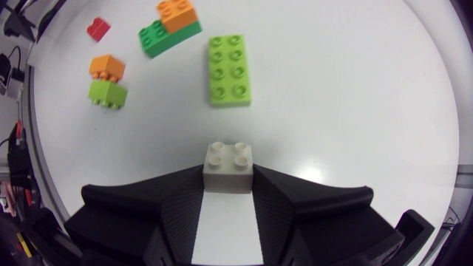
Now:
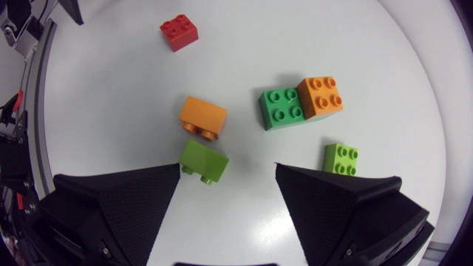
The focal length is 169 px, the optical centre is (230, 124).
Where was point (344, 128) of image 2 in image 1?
[235, 27]
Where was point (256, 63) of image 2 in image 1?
[146, 18]
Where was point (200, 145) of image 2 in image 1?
[96, 81]
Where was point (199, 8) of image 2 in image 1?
[113, 6]
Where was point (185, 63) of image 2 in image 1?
[104, 43]
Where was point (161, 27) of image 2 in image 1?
[87, 30]
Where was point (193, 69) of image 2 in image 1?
[108, 45]
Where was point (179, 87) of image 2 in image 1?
hidden
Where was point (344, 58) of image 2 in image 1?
out of view
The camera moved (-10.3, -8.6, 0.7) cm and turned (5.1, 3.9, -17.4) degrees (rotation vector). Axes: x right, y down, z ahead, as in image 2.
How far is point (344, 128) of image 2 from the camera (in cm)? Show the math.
Same point in image 1: (235, 27)
Lens distortion: too large to triangulate
Depth by eye ≈ 15.5 cm
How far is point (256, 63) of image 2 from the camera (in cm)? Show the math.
Same point in image 1: (146, 18)
Lens distortion: too large to triangulate
Depth by eye ≈ 16.5 cm
